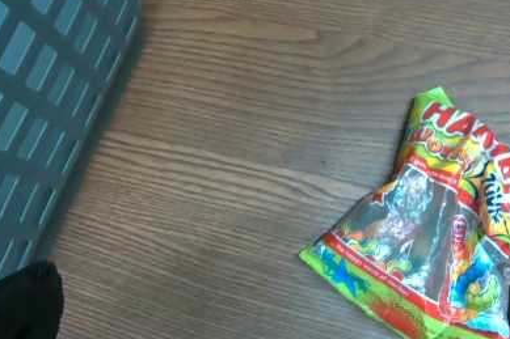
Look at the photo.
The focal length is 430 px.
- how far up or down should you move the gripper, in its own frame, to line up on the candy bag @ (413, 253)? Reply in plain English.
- Shift 0.110 metres down.
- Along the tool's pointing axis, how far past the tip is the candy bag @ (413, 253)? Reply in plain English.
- 0.135 metres or so.
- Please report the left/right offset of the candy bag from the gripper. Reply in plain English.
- Something like 0.084 metres to the right.
